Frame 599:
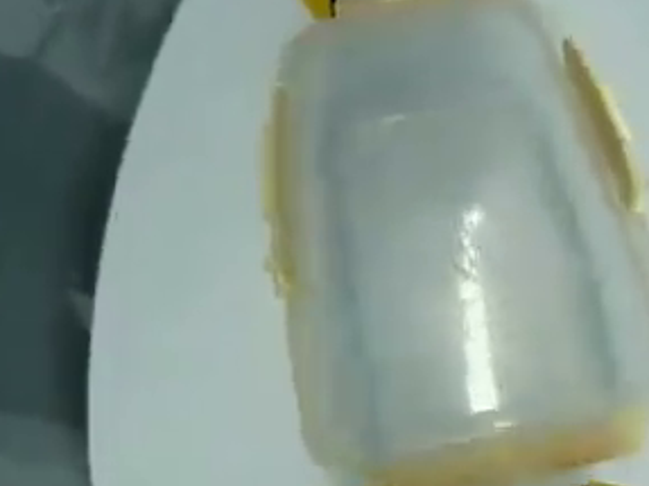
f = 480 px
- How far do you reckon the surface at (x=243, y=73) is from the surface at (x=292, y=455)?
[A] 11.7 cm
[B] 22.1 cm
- [B] 22.1 cm
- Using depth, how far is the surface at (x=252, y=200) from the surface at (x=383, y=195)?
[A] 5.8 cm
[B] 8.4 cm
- [B] 8.4 cm
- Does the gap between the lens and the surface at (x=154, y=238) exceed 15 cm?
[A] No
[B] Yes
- [B] Yes
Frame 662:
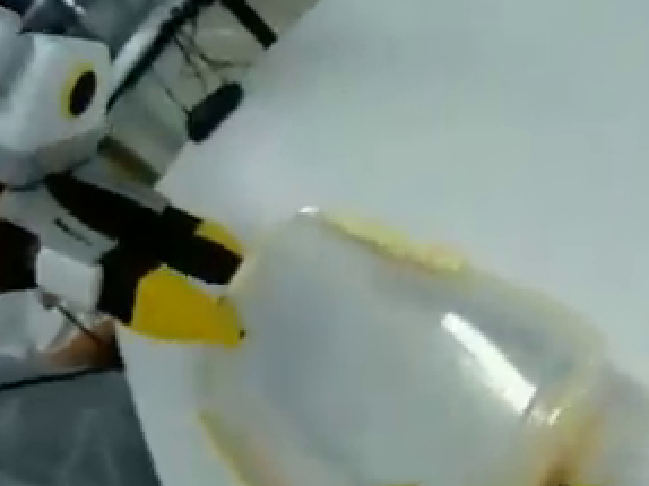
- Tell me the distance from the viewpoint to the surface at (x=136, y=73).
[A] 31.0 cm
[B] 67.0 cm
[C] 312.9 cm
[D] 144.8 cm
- [B] 67.0 cm
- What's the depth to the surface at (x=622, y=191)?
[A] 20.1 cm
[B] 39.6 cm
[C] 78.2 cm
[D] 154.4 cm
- [A] 20.1 cm
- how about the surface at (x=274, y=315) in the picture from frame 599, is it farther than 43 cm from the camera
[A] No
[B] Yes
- [A] No
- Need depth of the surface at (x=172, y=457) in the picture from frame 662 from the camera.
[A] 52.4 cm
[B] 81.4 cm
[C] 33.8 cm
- [C] 33.8 cm
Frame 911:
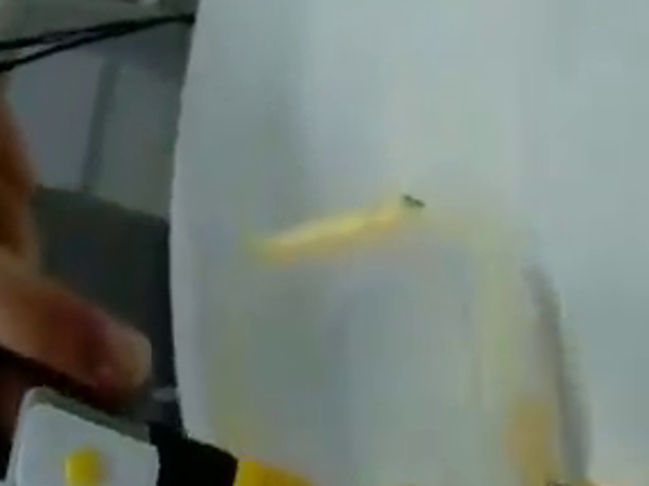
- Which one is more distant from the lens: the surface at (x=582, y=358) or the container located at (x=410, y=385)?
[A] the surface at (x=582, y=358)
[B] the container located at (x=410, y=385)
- [B] the container located at (x=410, y=385)
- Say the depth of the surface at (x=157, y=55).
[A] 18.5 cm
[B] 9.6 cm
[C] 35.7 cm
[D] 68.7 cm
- [C] 35.7 cm
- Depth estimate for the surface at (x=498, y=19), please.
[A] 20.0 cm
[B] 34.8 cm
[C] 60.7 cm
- [A] 20.0 cm
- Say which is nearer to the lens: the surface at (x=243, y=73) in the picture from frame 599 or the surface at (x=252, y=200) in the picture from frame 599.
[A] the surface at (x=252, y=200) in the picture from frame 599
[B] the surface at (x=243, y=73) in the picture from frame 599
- [A] the surface at (x=252, y=200) in the picture from frame 599
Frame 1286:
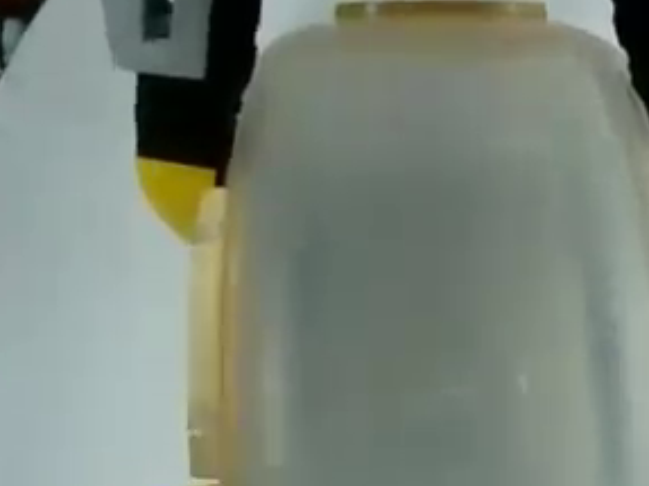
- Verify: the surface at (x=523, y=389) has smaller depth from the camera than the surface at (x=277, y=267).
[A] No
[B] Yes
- [B] Yes
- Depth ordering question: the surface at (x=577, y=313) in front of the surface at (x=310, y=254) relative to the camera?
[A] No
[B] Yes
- [B] Yes
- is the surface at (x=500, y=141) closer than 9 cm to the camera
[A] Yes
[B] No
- [B] No
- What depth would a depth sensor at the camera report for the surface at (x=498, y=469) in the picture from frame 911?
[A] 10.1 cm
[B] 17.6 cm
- [B] 17.6 cm
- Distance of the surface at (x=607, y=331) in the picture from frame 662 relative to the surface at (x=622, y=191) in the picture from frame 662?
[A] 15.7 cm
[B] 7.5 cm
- [B] 7.5 cm
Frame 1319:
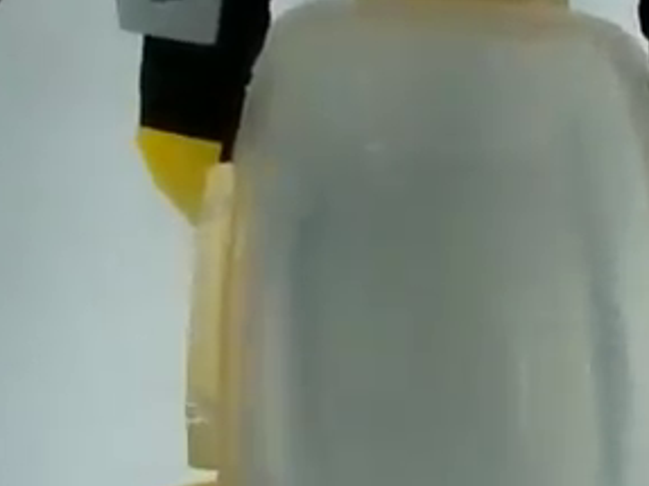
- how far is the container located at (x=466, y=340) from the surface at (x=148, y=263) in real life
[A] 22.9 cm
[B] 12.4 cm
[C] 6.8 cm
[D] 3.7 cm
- [B] 12.4 cm
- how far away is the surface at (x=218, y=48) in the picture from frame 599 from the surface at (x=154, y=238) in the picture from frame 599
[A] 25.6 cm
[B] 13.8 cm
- [B] 13.8 cm
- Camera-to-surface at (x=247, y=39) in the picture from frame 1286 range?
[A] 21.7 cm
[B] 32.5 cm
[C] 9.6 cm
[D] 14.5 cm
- [C] 9.6 cm
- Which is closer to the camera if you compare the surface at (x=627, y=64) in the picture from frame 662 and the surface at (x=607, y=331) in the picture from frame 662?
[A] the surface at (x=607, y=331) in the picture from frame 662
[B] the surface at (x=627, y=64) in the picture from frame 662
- [A] the surface at (x=607, y=331) in the picture from frame 662
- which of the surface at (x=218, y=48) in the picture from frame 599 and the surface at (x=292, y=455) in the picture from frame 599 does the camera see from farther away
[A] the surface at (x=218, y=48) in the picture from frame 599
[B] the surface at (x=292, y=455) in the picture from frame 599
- [A] the surface at (x=218, y=48) in the picture from frame 599
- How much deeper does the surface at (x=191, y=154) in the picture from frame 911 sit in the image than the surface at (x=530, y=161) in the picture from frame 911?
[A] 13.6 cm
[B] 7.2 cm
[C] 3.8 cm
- [A] 13.6 cm
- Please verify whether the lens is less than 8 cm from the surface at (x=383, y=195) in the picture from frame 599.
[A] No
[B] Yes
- [A] No
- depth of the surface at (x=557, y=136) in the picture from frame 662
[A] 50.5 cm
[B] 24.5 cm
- [B] 24.5 cm
